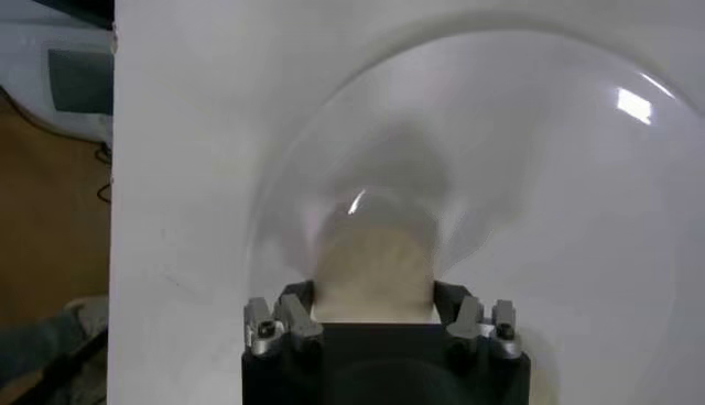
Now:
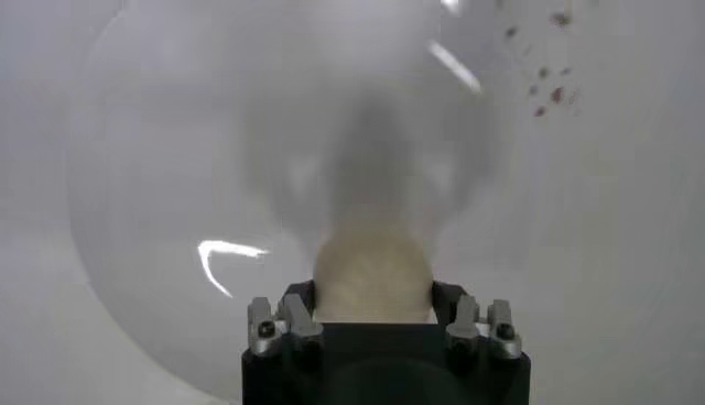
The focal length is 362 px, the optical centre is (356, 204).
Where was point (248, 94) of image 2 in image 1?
[430, 186]
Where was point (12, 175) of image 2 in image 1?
[191, 246]
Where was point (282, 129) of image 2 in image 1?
[459, 224]
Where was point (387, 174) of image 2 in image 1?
[563, 280]
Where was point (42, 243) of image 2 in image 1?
[207, 314]
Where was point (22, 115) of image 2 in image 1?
[208, 189]
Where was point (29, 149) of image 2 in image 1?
[209, 222]
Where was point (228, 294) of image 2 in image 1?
hidden
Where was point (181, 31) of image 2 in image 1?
[376, 122]
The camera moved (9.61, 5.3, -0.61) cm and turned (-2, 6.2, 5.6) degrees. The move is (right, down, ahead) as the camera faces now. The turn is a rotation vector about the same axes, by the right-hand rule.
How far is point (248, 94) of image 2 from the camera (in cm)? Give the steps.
Same point in image 1: (430, 186)
Lens distortion: small
With the camera's turn undone = (430, 186) rotated by (2, -6.2, -5.6) degrees = (387, 169)
Disparity in x = 387 − 248 = 139 px
Pixels from centre = 387 − 356 = 31 px
Depth = (focal length × move right − pixels from centre × move ahead) / disparity = (362 × 9.61 − 31 × (-0.61)) / 139 = (3478.82 − (-18.91)) / 139 = 3497.73 / 139 = 25.2 cm
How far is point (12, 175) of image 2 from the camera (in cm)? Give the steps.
Same point in image 1: (191, 246)
Lens distortion: small
With the camera's turn undone = (191, 246) rotated by (2, -6.2, -5.6) degrees = (147, 254)
Disparity in x = 147 − 12 = 135 px
Pixels from centre = 147 − 356 = -209 px
Depth = (focal length × move right − pixels from centre × move ahead) / disparity = (362 × 9.61 − (-209) × (-0.61)) / 135 = (3478.82 − 127.49) / 135 = 3351.33 / 135 = 24.8 cm
